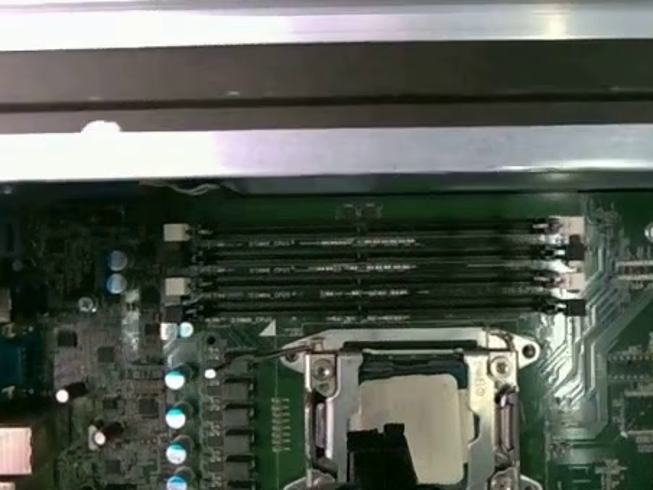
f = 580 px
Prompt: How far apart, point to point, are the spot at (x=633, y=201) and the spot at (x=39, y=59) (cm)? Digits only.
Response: 21.8

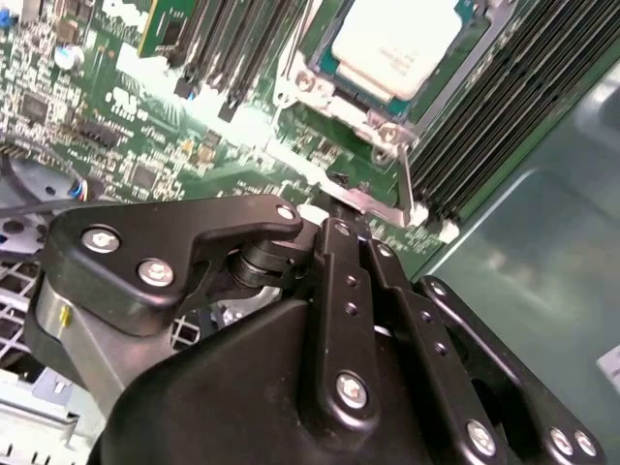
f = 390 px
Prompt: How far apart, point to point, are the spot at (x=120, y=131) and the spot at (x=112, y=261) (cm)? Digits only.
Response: 14.8

